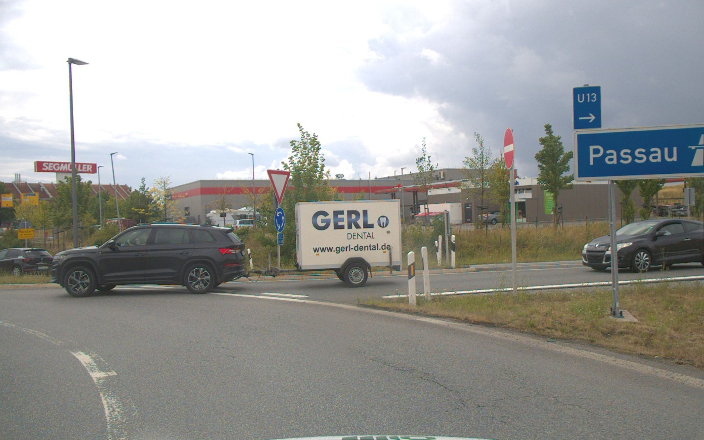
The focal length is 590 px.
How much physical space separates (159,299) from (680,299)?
10.5 metres

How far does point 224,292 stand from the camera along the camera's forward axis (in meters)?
14.4

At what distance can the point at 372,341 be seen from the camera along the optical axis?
758 centimetres

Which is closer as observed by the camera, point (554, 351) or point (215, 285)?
point (554, 351)

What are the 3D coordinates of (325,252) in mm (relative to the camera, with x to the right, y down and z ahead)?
(-812, 865, 14894)

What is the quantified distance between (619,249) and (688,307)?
7.20m

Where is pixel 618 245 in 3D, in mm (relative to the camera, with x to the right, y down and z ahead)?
(7244, 772, 16428)

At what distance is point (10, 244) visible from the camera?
4677cm

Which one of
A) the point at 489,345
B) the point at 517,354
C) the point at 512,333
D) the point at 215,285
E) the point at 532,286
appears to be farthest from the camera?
the point at 215,285

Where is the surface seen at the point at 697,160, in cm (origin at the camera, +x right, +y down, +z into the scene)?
(504, -79, 878)

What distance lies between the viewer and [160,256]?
14145 mm

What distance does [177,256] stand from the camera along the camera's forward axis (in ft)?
46.6

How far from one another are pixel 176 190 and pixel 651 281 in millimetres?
30579

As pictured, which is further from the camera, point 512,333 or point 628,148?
point 628,148

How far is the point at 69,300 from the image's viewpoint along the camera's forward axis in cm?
1367

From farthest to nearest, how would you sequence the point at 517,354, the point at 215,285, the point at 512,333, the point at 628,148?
the point at 215,285 > the point at 628,148 > the point at 512,333 > the point at 517,354

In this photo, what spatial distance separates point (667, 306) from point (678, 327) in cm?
140

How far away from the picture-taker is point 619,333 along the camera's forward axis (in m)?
7.97

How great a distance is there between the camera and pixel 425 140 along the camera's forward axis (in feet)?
135

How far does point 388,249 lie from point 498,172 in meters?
22.7

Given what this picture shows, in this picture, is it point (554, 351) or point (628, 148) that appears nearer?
point (554, 351)

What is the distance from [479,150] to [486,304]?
87.8 feet

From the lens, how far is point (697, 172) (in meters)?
8.79
